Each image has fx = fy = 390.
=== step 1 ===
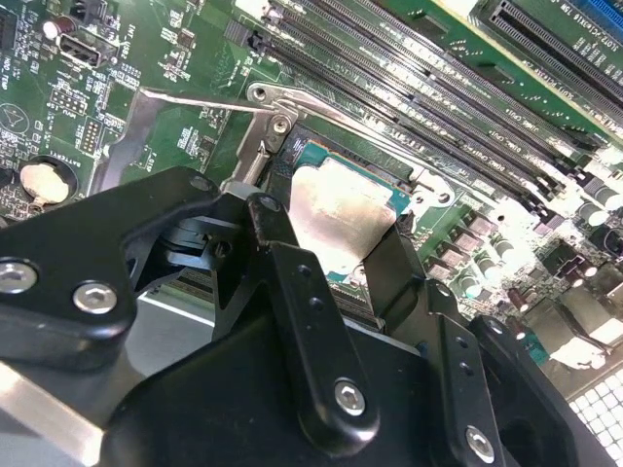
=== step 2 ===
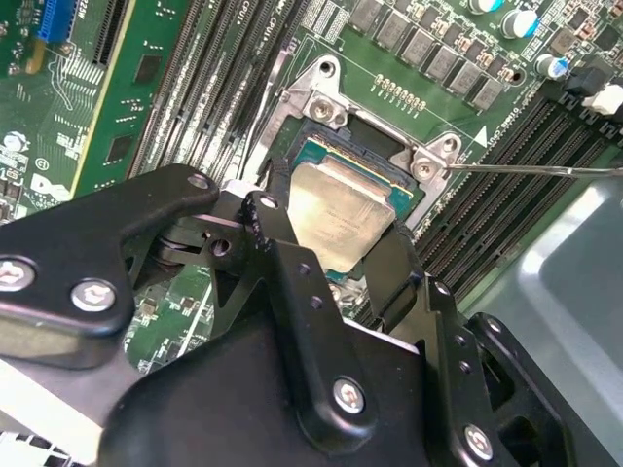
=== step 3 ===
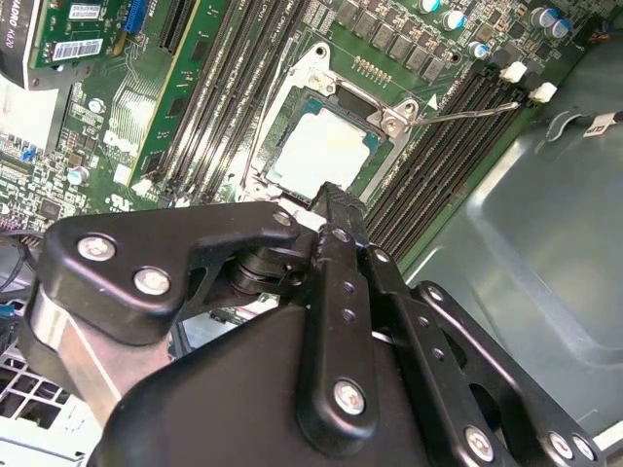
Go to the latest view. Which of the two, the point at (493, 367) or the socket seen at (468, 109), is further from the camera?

It would be the socket seen at (468, 109).

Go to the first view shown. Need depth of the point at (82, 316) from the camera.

I'd estimate 5.7 cm.

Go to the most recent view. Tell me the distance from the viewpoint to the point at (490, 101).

Approximately 20.5 cm.

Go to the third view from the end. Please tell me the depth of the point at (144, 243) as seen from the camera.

Somewhere near 8.4 cm.

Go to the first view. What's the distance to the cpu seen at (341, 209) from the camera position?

The cpu seen at (341, 209) sits about 14.1 cm away.

